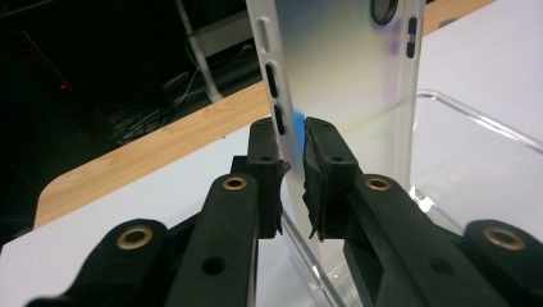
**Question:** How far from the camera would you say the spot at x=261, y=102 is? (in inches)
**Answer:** 12.9 in

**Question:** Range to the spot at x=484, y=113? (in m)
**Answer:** 0.222 m

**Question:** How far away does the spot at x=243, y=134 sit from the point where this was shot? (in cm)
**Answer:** 26.5 cm

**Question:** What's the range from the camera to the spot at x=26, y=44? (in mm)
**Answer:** 1215 mm

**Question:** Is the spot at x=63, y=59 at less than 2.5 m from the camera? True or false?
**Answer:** true

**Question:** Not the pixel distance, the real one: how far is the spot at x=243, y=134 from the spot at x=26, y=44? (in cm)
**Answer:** 149.2 cm

